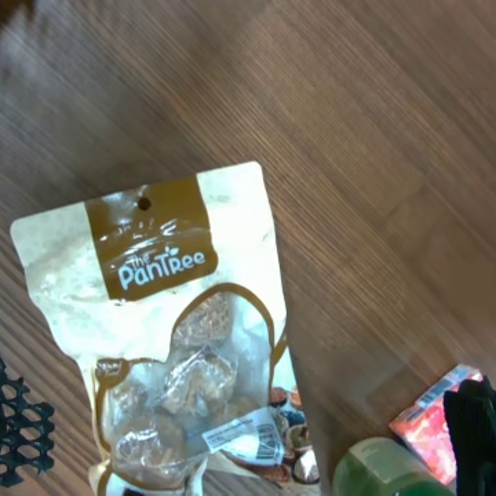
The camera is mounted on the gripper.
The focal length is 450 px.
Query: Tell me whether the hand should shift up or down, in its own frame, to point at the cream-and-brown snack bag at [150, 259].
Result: Down.
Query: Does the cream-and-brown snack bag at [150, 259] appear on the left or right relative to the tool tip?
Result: Left.
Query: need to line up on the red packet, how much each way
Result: Right by 5.5 inches / down by 7.5 inches.
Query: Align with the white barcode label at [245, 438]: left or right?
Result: Right.
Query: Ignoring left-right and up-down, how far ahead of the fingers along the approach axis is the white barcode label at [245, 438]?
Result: 4.8 inches.
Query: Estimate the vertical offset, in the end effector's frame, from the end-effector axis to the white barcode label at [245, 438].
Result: Down by 5.9 inches.
